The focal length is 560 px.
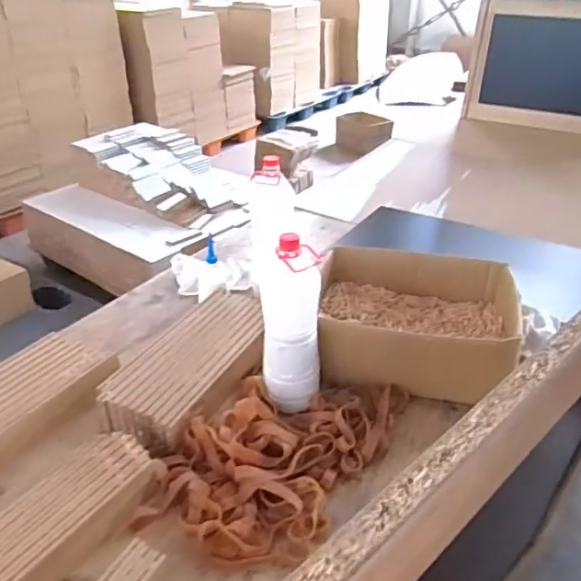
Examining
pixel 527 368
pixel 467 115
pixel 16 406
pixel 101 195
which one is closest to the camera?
pixel 527 368

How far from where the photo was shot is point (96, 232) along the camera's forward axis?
95.06 inches

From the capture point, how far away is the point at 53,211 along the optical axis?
2.498 m

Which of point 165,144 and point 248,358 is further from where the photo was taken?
point 165,144

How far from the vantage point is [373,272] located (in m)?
1.099

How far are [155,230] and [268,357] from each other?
157.4 centimetres

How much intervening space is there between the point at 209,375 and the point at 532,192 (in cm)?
134.2

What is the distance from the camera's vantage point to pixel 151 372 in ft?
2.977

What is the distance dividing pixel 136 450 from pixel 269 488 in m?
0.188

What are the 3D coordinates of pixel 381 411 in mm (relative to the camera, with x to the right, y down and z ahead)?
(150, 200, 934)

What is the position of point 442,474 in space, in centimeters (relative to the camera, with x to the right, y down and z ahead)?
(6.2, 7.5, 23.1)

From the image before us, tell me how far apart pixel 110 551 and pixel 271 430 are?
10.36 inches

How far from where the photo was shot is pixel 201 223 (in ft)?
7.731

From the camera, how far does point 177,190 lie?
2478mm

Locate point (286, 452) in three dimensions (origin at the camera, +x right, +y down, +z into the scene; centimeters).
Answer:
(-0.6, 23.0, 79.8)

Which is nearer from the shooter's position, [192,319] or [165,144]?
[192,319]

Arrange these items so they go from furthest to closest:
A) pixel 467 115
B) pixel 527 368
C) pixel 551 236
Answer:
pixel 467 115
pixel 551 236
pixel 527 368

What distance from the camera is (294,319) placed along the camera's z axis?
2.801ft

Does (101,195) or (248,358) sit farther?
(101,195)

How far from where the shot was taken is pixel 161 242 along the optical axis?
2.290 m

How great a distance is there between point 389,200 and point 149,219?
3.865 feet

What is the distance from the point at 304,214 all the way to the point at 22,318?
128.3 centimetres

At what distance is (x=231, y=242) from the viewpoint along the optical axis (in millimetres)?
1440
